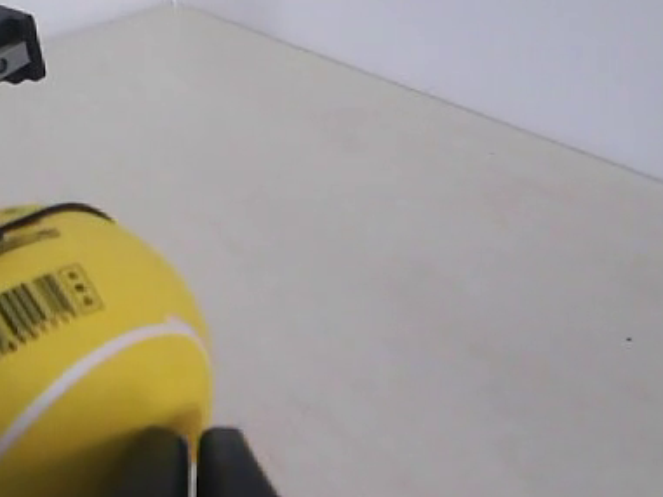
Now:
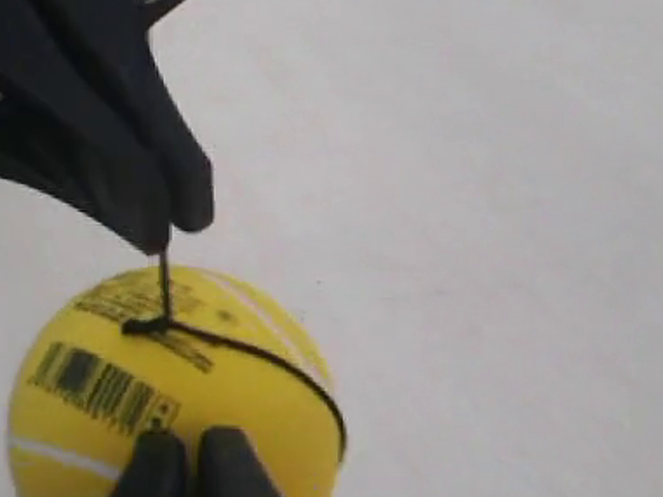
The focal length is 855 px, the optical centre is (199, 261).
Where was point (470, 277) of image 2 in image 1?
[273, 412]
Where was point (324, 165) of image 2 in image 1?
hidden
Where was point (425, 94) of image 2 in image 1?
[226, 237]
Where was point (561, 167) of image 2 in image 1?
[351, 295]
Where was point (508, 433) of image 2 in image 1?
out of view
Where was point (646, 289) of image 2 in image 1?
[434, 405]
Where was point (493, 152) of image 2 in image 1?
[290, 286]
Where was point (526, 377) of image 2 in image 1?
out of view
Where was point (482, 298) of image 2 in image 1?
[285, 432]
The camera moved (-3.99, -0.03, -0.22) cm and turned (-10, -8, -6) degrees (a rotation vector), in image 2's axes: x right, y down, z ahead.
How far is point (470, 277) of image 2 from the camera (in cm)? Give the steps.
Match in image 1: (273, 412)
Lens distortion: small
With the camera's turn undone = (273, 412) rotated by (10, 8, 6) degrees = (385, 276)
Disparity in x = 385 − 470 = -85 px
Pixels from centre = 385 − 199 = 186 px
Depth = (focal length × move right − pixels from centre × move ahead) ÷ disparity = (855 × (-3.99) − 186 × (-0.22)) ÷ (-85) = (-3411.45 − (-40.92)) ÷ (-85) = -3370.53 ÷ (-85) = 39.7 cm
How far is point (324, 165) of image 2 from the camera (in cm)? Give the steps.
Match in image 1: hidden, so can't triangulate
Depth ≈ 48.2 cm
